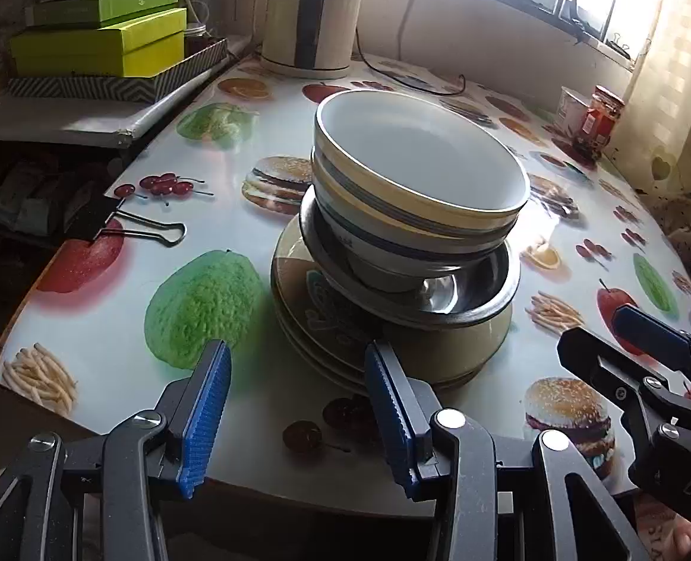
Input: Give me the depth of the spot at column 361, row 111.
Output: 18.4 centimetres
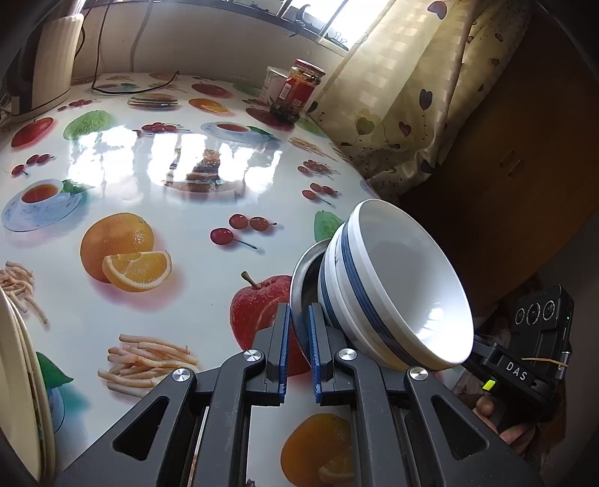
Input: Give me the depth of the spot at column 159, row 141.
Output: 21.9 centimetres
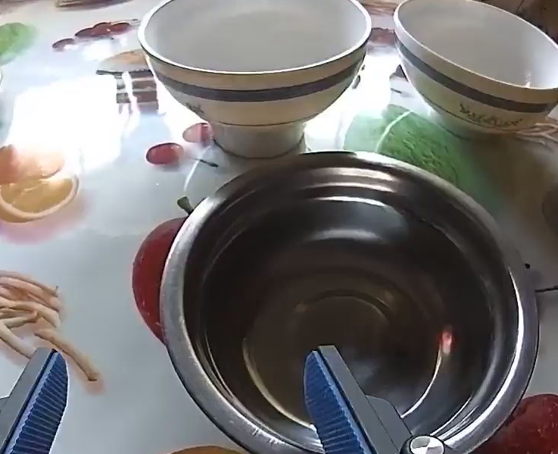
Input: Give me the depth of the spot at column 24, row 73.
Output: 31.7 centimetres
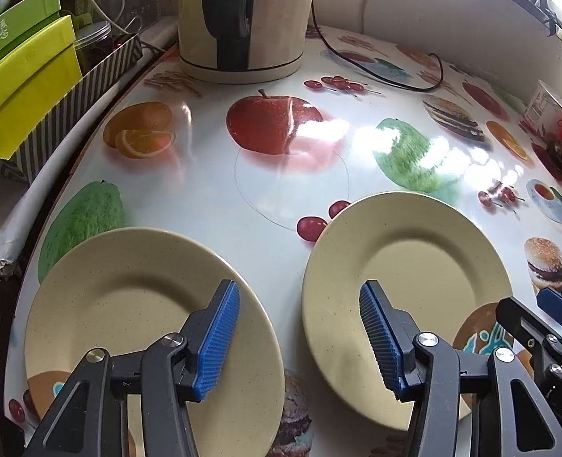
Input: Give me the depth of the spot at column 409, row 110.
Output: 25.5 centimetres
